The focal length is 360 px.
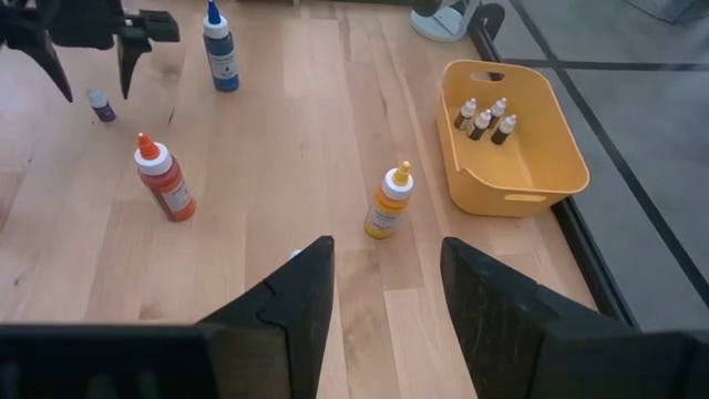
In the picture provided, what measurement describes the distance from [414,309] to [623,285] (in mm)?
1407

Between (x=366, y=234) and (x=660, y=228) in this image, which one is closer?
(x=366, y=234)

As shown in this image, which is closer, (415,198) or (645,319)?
(415,198)

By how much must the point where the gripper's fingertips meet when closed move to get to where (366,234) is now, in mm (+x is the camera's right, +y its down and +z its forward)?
(3, 24, 299)

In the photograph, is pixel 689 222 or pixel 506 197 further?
pixel 689 222

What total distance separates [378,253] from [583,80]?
224.6cm

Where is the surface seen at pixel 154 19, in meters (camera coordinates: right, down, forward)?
(-0.215, -0.191, 0.384)

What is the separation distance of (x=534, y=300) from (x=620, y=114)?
2.398 m

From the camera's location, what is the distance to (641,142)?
183.4cm

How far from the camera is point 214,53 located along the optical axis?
44.4cm

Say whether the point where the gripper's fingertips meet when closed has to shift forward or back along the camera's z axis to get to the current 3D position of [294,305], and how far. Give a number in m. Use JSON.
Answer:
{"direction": "back", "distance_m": 0.042}

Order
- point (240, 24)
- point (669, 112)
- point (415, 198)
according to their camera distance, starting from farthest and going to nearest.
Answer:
1. point (669, 112)
2. point (240, 24)
3. point (415, 198)

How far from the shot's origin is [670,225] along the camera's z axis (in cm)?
156.0

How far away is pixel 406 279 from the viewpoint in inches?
15.18

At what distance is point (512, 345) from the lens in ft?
0.215

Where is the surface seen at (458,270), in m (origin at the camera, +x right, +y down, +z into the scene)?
(0.026, 0.019, 0.090)

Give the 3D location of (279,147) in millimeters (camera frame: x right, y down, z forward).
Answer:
(-94, -62, 456)

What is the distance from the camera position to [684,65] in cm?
228.2

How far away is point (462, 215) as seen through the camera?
0.440 meters

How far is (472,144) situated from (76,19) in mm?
457

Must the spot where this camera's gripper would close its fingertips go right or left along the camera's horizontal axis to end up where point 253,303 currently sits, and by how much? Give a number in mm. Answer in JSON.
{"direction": "left", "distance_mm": 29}

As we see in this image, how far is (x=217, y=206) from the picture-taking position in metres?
0.401

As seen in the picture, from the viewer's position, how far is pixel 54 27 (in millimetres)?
308

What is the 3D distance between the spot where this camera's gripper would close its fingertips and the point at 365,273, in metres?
0.282

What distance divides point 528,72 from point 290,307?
512 mm

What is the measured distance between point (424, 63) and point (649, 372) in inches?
23.85

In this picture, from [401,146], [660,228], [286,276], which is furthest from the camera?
[660,228]
